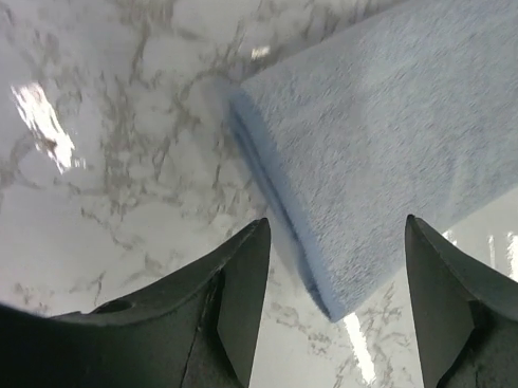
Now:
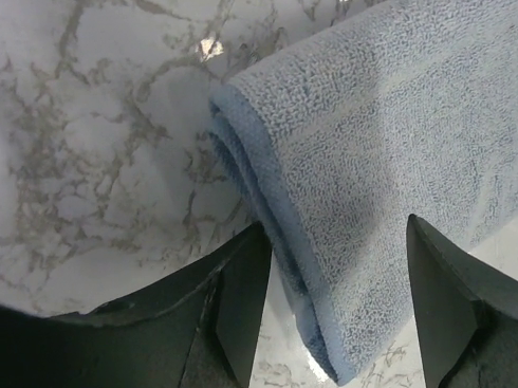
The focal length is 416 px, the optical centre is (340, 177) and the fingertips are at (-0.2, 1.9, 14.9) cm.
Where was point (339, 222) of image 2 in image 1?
[324, 190]
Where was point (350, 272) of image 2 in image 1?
[335, 228]
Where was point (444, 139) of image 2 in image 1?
[417, 128]
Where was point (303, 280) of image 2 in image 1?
[296, 232]
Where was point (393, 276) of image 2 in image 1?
[376, 238]
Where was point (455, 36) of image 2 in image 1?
[416, 47]
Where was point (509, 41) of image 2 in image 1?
[471, 47]
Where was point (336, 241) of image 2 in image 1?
[322, 204]
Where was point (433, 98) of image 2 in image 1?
[404, 96]
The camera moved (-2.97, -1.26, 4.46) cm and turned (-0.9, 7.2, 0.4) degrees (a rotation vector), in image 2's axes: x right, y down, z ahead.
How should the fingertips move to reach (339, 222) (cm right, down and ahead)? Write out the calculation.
Same point in image 1: (324, 190)
Lens distortion: small
With the camera's turn undone = (324, 190) rotated by (0.9, -7.2, -0.4) degrees = (271, 184)
Disparity in x = 271 − 339 = -68 px
Pixels from centre = 271 − 340 = -69 px
Depth = (focal length × move right − pixels from centre × move ahead) ÷ disparity = (416 × (-2.97) − (-69) × 4.46) ÷ (-68) = (-1235.52 − (-307.74)) ÷ (-68) = -927.78 ÷ (-68) = 13.6 cm
Right of the camera = (x − centre x) × depth ÷ focal length = (339 − 340) × 13.6 ÷ 416 = 0.0 cm
Down from the camera = (y − centre y) × depth ÷ focal length = (222 − 177) × 13.6 ÷ 416 = 1.5 cm
From the fingertips = (right, down, depth) − fingertips = (0.0, 1.5, 13.6) − (-0.2, 1.9, 14.9) = (0.2, -0.4, -1.3) cm
Between the fingers? maybe
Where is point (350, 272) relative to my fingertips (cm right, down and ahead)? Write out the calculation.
Same point in image 1: (335, 228)
Lens distortion: small
With the camera's turn undone = (335, 228) rotated by (0.9, -7.2, -0.4) degrees = (283, 222)
Disparity in x = 283 − 350 = -67 px
Pixels from centre = 283 − 340 = -57 px
Depth = (focal length × move right − pixels from centre × move ahead) ÷ disparity = (416 × (-2.97) − (-57) × 4.46) ÷ (-67) = (-1235.52 − (-254.22)) ÷ (-67) = -981.3 ÷ (-67) = 14.6 cm
Right of the camera = (x − centre x) × depth ÷ focal length = (350 − 340) × 14.6 ÷ 416 = 0.4 cm
Down from the camera = (y − centre y) × depth ÷ focal length = (272 − 177) × 14.6 ÷ 416 = 3.3 cm
From the fingertips = (right, down, depth) − fingertips = (0.4, 3.3, 14.6) − (-0.2, 1.9, 14.9) = (0.6, 1.4, -0.3) cm
Between the fingers? yes
